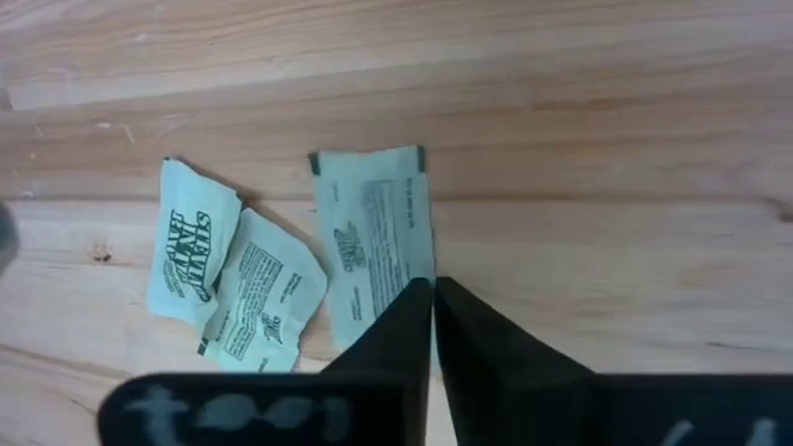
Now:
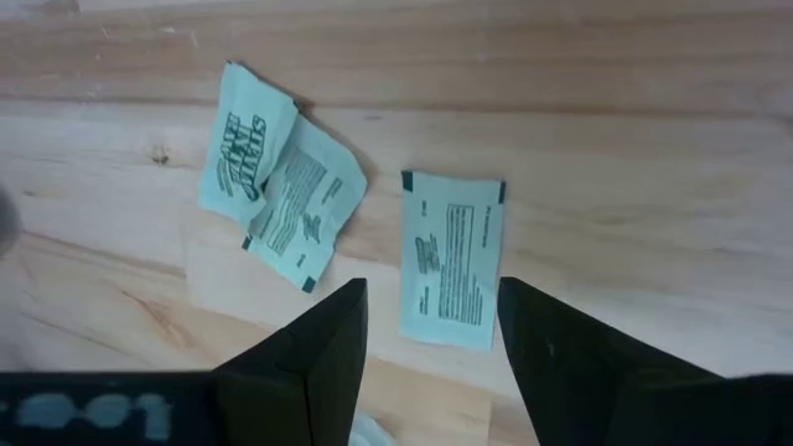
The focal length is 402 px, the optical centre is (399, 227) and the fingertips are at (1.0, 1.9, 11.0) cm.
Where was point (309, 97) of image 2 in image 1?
[253, 189]
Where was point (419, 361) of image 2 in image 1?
out of view
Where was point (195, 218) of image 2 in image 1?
[143, 322]
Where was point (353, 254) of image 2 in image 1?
[320, 356]
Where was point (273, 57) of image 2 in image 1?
[212, 151]
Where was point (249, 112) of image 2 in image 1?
[192, 208]
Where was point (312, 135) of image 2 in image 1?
[264, 228]
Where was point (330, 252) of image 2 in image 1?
[294, 353]
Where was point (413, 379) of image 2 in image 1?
out of view
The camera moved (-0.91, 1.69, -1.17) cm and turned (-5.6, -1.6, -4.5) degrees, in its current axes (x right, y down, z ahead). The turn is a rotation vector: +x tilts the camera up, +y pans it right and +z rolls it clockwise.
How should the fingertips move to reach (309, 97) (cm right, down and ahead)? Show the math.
Same point in image 1: (253, 189)
Lens distortion: small
Corrected for the turn = (253, 189) rotated by (5.6, 1.6, 4.5) degrees = (268, 138)
Disparity in x = 268 − 309 = -41 px
Pixels from centre = 268 − 399 = -131 px
Depth = (focal length × move right − pixels from centre × move ahead) ÷ disparity = (402 × (-0.91) − (-131) × (-1.17)) ÷ (-41) = (-365.82 − 153.27) ÷ (-41) = -519.09 ÷ (-41) = 12.7 cm
Right of the camera = (x − centre x) × depth ÷ focal length = (309 − 399) × 12.7 ÷ 402 = -2.8 cm
Down from the camera = (y − centre y) × depth ÷ focal length = (97 − 227) × 12.7 ÷ 402 = -4.1 cm
From the fingertips = (right, down, depth) − fingertips = (-2.8, -4.1, 12.7) − (1.0, 1.9, 11.0) = (-3.8, -6.0, 1.7) cm
Is that point where the fingertips would close? no
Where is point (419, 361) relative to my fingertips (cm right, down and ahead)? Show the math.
Same point in image 1: out of view, so can't triangulate
Depth ≈ 15.2 cm
Right of the camera = (x − centre x) × depth ÷ focal length = (419 − 399) × 15.2 ÷ 402 = 0.8 cm
Down from the camera = (y − centre y) × depth ÷ focal length = (361 − 227) × 15.2 ÷ 402 = 5.1 cm
From the fingertips = (right, down, depth) − fingertips = (0.8, 5.1, 15.2) − (1.0, 1.9, 11.0) = (-0.2, 3.2, 4.2) cm
Is that point where the fingertips would close? no
